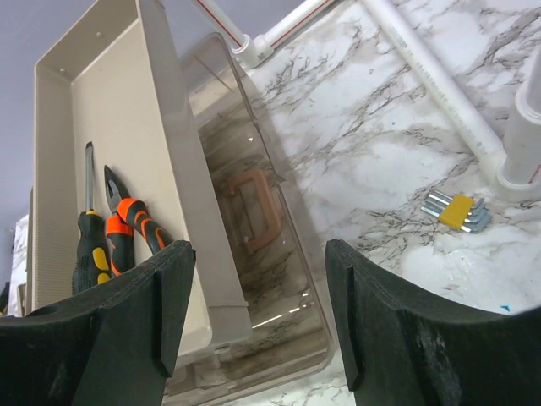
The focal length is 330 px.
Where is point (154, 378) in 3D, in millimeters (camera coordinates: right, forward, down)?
(-36, 101, 53)

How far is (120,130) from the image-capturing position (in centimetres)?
33.1

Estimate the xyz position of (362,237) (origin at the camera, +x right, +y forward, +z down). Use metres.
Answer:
(0.102, 0.379, 0.037)

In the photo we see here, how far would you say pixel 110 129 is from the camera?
34.2cm

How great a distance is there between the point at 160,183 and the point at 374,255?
0.24 meters

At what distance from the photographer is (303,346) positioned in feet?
1.25

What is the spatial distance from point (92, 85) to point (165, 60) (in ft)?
0.52

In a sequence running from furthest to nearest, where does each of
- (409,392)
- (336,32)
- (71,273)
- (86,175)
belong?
(336,32) → (86,175) → (71,273) → (409,392)

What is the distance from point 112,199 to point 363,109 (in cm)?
31.0

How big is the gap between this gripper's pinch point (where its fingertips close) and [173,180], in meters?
0.10

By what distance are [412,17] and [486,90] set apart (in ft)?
0.47

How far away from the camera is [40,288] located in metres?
0.27

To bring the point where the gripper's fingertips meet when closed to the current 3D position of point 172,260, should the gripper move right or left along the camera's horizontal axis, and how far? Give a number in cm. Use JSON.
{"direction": "left", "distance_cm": 3.0}

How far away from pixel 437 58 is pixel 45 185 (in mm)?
449

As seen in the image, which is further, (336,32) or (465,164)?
(336,32)

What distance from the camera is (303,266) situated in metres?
0.40

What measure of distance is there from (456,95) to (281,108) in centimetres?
23.4

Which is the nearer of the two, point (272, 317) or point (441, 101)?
point (441, 101)

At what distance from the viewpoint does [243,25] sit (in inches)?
20.03

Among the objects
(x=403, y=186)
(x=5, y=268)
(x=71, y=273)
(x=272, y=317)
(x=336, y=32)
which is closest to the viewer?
(x=71, y=273)

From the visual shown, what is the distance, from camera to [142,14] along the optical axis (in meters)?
0.29

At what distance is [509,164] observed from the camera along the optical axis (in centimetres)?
25.6

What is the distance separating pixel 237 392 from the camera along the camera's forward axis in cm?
29.4

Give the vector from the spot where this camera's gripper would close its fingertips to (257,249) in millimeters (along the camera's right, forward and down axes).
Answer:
(-15, 297, 40)

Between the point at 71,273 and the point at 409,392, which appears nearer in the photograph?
the point at 409,392

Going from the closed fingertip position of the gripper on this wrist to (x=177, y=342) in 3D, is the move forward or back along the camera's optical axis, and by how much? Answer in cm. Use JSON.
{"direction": "back", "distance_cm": 2.4}

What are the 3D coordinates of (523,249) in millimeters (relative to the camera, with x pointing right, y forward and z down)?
(230, 301, 41)
